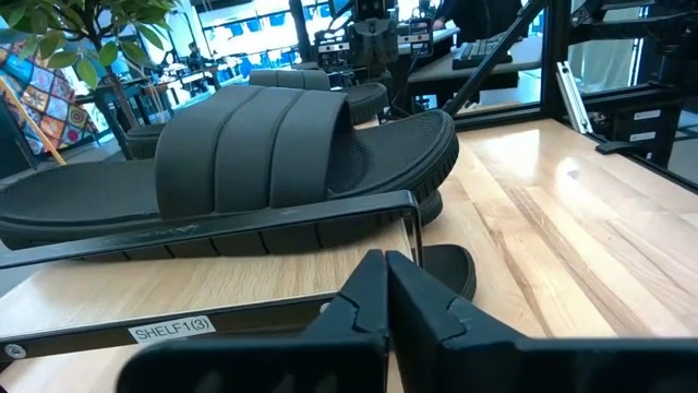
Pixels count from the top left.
What is the distance between the camera and pixel 460,283?
=> Roughly 31.0 cm.
From the viewpoint of this shot, is pixel 496,286 under 60 cm away? (Y/N)
=> Y
How far from pixel 460,283 is pixel 601,334?
=> I'd say 10.6 cm.
In this picture, how far from the camera is pixel 141,141?
=> 34.2 cm.
Could you check which is nearer to the camera, pixel 640,116 or pixel 624,246?
=> Pixel 624,246, by the look of it.
What is the distance between the camera and pixel 601,334?
=> Close to 25.8 cm.
